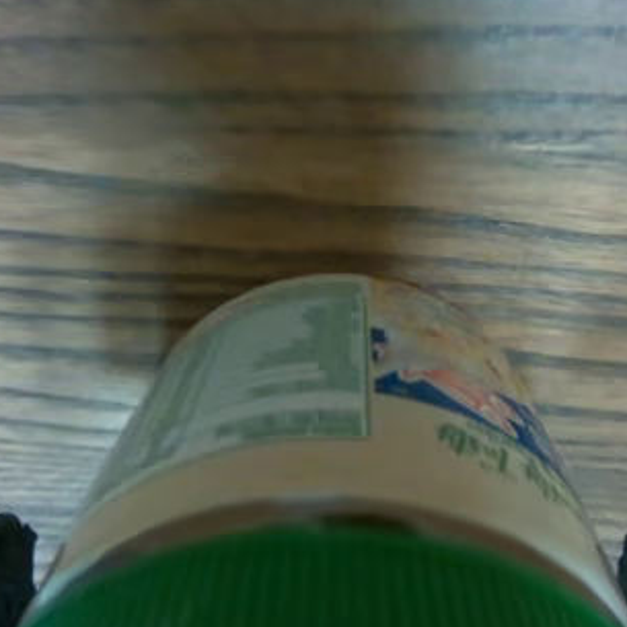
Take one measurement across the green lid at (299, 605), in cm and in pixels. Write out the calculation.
True size ≈ 4.8 cm
Edge pixels: (54, 605), (588, 605)
Apparent size = 588 − 54 = 534 px
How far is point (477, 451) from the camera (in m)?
0.070
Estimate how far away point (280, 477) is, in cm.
6.2
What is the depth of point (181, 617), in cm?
5.2
